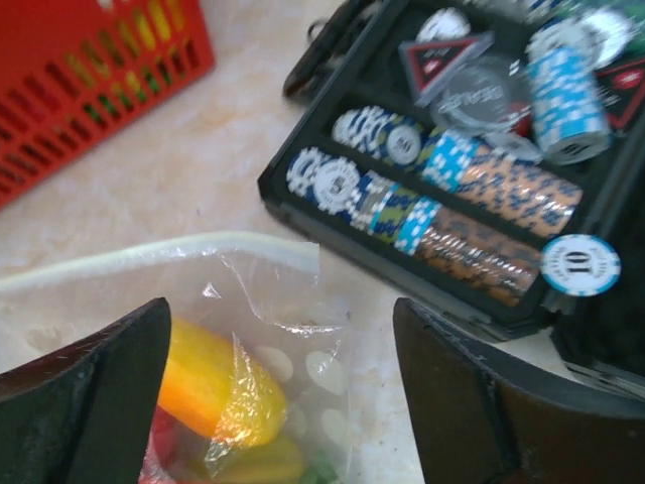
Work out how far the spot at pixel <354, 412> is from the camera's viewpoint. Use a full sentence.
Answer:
The picture puts the spot at pixel <354, 412> at a depth of 0.310m.
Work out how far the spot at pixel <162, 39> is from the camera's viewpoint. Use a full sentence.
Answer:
The picture puts the spot at pixel <162, 39> at a depth of 0.346m.
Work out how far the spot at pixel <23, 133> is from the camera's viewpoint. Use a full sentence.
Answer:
The picture puts the spot at pixel <23, 133> at a depth of 0.331m.
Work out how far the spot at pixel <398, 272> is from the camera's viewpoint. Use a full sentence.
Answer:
The picture puts the spot at pixel <398, 272> at a depth of 0.297m.
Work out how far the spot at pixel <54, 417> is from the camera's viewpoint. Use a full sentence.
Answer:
The picture puts the spot at pixel <54, 417> at a depth of 0.070m.
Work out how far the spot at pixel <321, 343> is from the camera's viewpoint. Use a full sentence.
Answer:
The picture puts the spot at pixel <321, 343> at a depth of 0.327m.
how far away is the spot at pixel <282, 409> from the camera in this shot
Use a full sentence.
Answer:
From the viewpoint of this photo, the spot at pixel <282, 409> is 0.264m away.
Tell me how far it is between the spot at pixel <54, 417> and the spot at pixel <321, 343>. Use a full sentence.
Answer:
distance from the spot at pixel <54, 417> to the spot at pixel <321, 343> is roughly 0.266m
